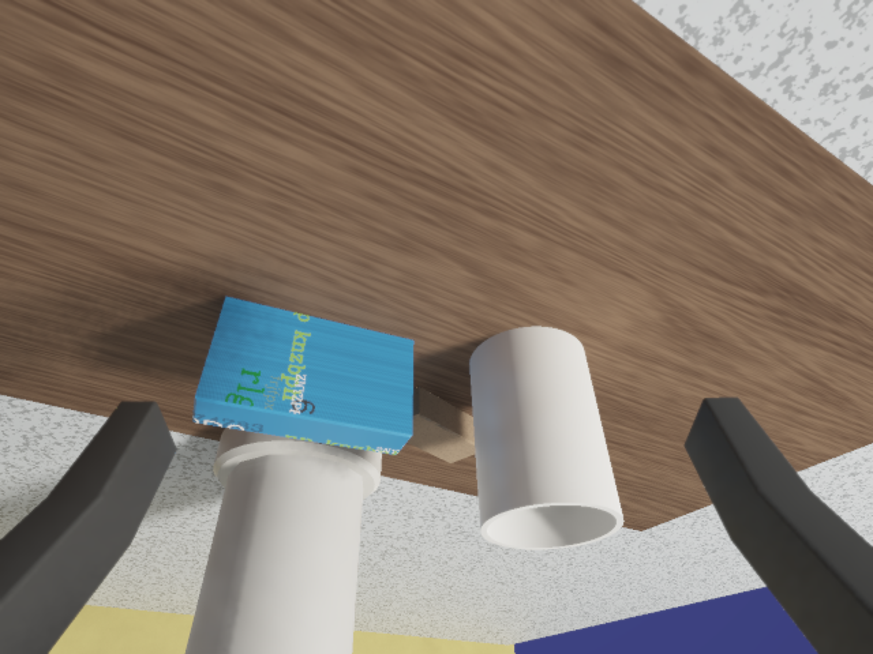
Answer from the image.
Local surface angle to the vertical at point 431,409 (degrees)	0
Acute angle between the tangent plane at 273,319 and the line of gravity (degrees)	0
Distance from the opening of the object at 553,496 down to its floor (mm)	65
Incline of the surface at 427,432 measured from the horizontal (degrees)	0
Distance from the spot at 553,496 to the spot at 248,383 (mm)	110
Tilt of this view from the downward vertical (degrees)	51
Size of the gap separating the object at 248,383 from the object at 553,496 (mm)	28
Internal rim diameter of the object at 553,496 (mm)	47
